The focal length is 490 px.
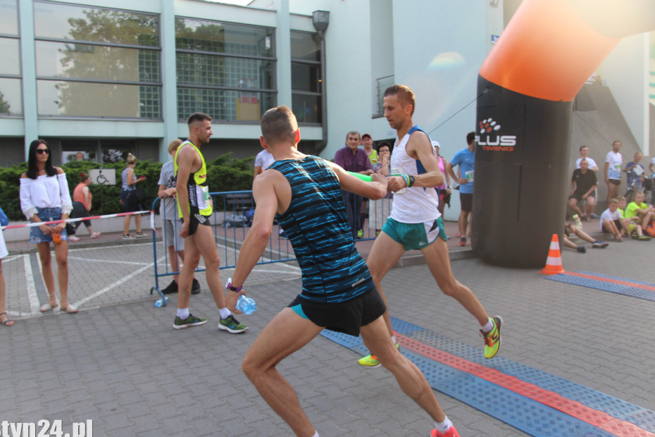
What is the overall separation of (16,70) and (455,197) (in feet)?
46.1

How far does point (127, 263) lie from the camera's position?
886cm

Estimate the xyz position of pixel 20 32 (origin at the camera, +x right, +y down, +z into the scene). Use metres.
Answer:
(-9.57, -5.79, 14.98)

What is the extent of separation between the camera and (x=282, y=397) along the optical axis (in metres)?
2.44

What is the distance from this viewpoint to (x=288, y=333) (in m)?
2.41

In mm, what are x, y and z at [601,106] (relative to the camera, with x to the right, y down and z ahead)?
(9298, -3790, 16843)

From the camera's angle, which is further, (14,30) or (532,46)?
(14,30)

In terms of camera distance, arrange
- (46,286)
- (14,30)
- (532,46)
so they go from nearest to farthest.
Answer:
(46,286) → (532,46) → (14,30)

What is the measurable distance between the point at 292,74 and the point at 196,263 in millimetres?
16454

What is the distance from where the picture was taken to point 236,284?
2.38 m

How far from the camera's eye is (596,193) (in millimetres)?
14785

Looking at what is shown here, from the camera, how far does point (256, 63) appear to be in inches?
761

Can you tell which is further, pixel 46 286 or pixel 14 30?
pixel 14 30

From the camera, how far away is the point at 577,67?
6.69 m

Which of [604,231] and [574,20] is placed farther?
[604,231]

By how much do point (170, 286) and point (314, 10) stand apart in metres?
17.1

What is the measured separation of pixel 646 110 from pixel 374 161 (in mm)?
11970

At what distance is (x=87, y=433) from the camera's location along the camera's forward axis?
300cm

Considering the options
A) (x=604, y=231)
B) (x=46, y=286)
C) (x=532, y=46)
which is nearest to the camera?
(x=46, y=286)

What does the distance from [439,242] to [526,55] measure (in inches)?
163

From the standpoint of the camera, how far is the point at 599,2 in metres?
6.06

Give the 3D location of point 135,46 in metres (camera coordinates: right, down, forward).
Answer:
(-6.70, -5.98, 16.86)

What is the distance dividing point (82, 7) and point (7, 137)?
494 cm
